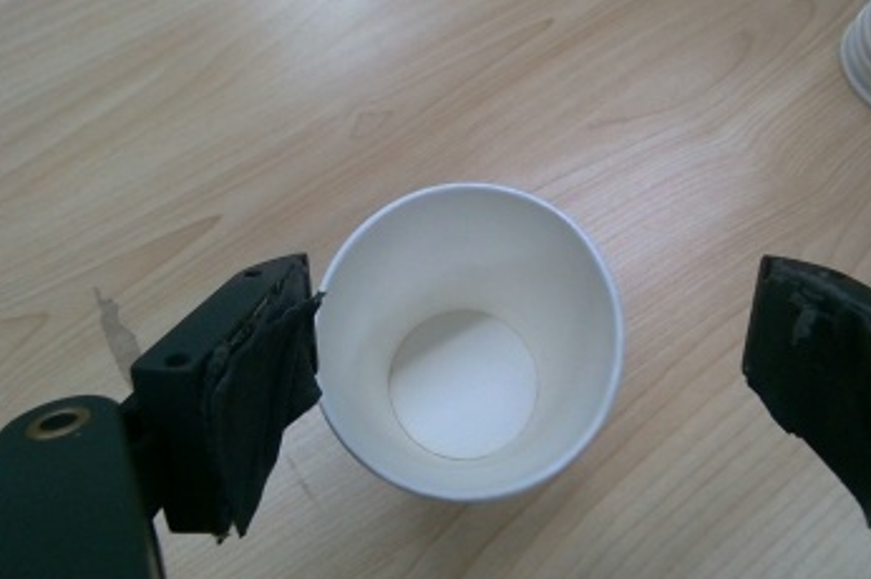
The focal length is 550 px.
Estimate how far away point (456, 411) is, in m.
0.193
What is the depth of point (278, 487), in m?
0.185
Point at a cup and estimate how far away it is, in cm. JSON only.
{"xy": [469, 318], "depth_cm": 20.6}
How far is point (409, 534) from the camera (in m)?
0.180
